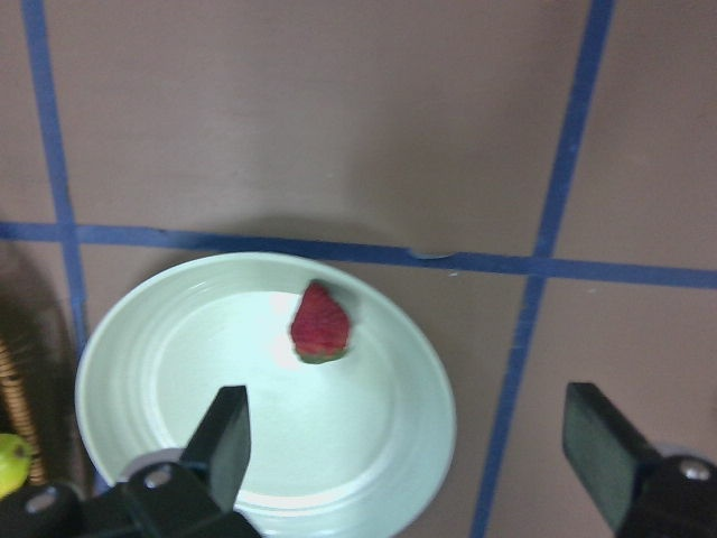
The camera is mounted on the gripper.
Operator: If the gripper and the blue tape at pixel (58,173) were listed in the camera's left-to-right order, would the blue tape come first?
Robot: Yes
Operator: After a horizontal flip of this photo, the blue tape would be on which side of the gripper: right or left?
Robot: Right
